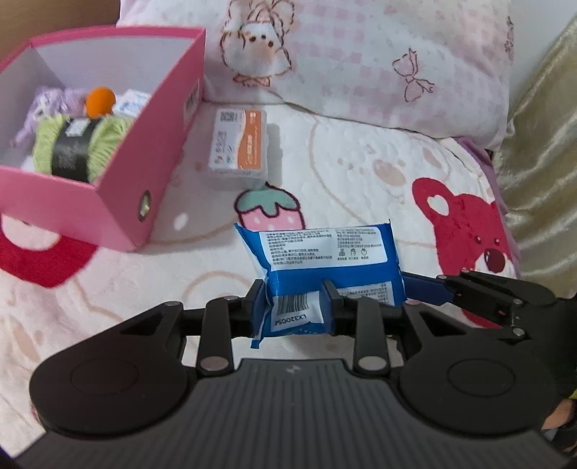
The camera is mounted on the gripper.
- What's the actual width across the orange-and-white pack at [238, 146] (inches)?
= 2.2
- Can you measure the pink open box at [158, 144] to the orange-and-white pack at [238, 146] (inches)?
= 3.1
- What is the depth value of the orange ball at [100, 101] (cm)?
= 22.8
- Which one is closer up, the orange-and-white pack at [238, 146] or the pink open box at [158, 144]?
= pink open box
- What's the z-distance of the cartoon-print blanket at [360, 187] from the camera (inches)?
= 11.5
